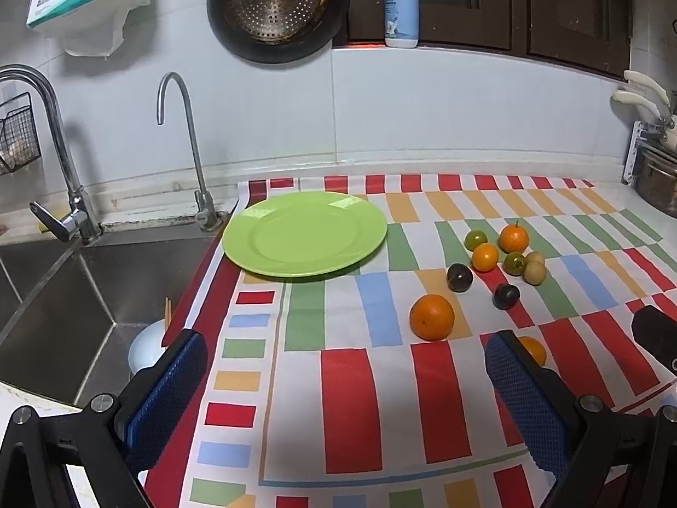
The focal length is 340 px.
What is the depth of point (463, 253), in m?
0.42
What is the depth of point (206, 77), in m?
0.50
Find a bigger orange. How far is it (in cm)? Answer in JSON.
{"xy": [430, 318], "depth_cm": 28.0}
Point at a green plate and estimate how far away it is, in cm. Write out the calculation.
Pixel: (302, 234)
Edges: (223, 243), (386, 225)
Size in the image = sqrt((386 - 223)^2 + (243 - 225)^2) = 164 px
Real size ≈ 21.8 cm
Distance from the camera = focal length * real size / size in the image = 340 * 21.8 / 164 = 45.2 cm
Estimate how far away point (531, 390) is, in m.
0.07
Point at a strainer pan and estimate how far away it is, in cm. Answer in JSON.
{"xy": [278, 16], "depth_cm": 42.5}
